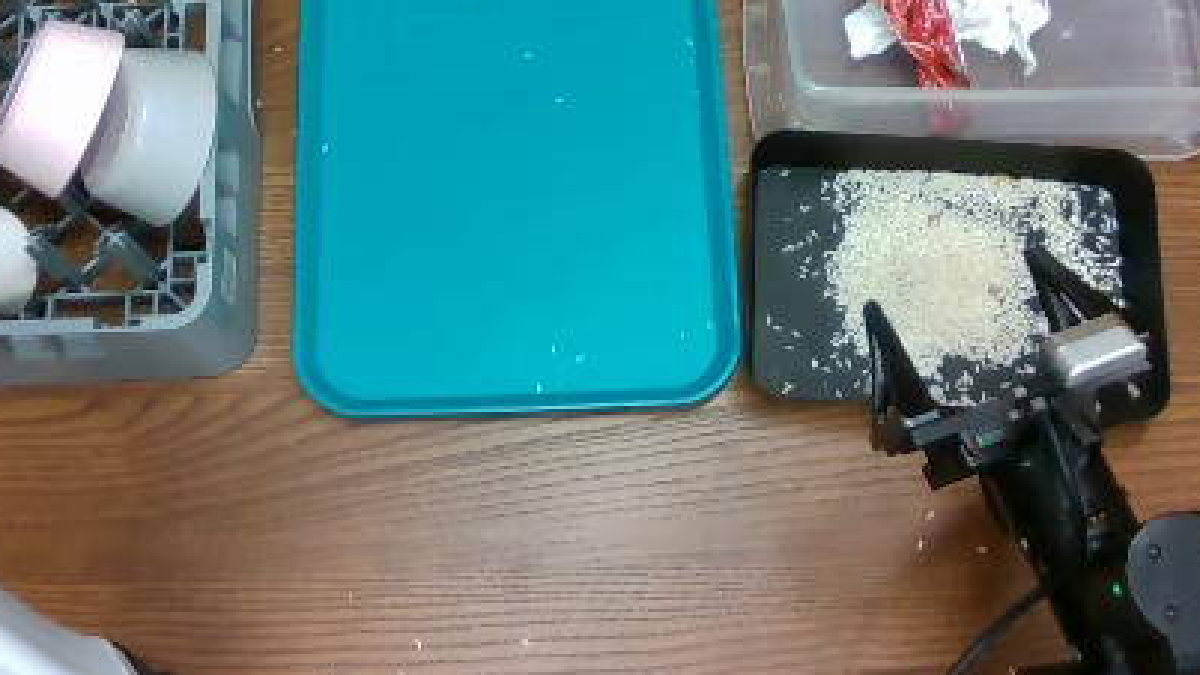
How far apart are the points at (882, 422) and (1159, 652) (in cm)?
17.8
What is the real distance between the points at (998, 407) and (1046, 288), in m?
0.097
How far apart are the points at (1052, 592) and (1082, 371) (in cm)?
12.9
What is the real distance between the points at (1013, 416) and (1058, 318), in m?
0.092
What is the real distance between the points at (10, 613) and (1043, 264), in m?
0.550
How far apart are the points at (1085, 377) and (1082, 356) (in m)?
0.014
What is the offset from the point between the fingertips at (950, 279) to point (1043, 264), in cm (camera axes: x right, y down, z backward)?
4.8, -0.8, 0.6
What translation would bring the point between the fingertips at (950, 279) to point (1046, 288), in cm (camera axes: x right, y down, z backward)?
5.3, 0.5, -0.1
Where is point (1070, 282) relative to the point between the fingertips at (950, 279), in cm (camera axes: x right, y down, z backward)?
5.6, 0.0, 2.2
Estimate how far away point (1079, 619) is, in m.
0.658
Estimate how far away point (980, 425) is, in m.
0.677
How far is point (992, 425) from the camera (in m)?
0.677
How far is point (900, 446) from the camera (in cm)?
68.6
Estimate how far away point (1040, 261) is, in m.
0.738
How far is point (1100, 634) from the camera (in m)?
0.650
